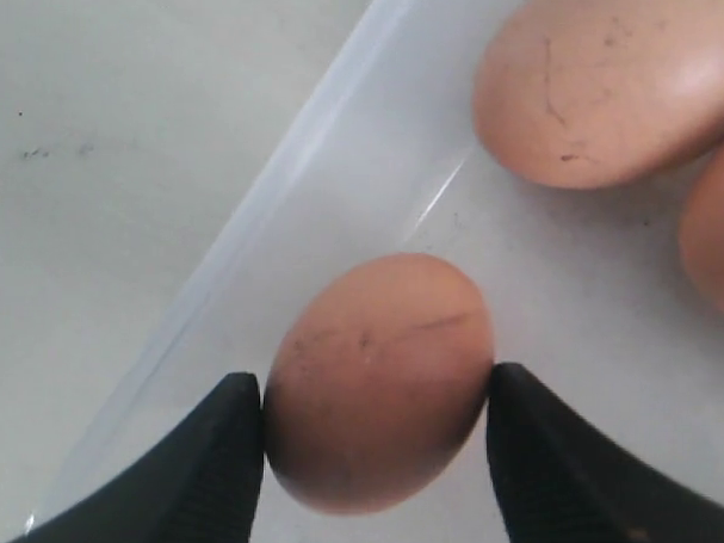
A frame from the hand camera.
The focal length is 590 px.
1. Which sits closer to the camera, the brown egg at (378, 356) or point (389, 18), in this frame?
The brown egg at (378, 356) is closest.
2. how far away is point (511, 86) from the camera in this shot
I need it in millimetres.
It's about 112 mm away.
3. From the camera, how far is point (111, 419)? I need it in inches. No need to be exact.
7 in.
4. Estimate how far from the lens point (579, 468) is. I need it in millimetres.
Looks like 80 mm.
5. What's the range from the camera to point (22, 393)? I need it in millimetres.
It's about 201 mm away.
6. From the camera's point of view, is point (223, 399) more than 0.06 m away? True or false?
True.
